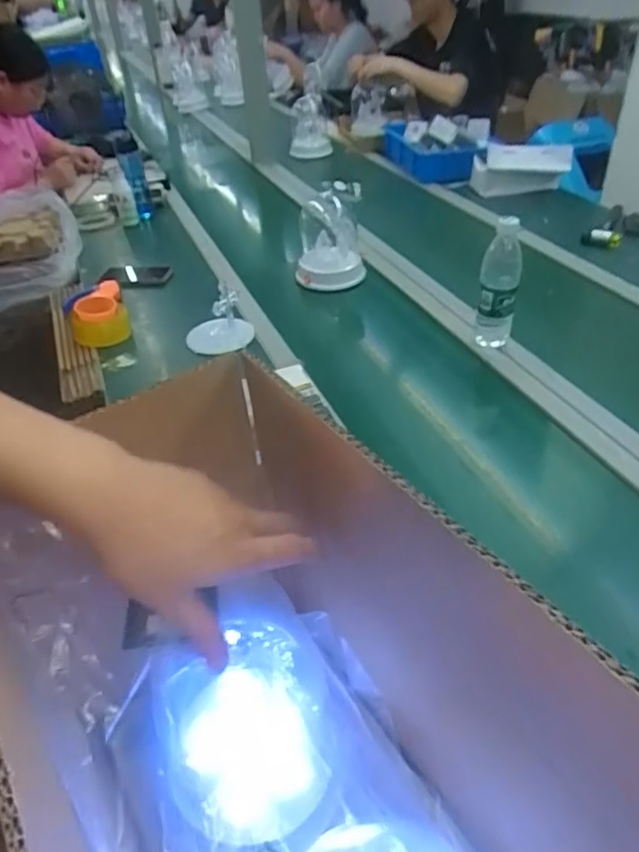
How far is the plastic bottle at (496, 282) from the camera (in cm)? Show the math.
Edge pixels: (508, 216), (490, 348)
True size ~ 24.1 cm
Size in pixels = sqrt((508 - 490)**2 + (348 - 216)**2) = 133 px
Focal length ~ 600 px
Depth = focal length * true size / size in pixels = 600 * 24.1 / 133 = 108.7 cm
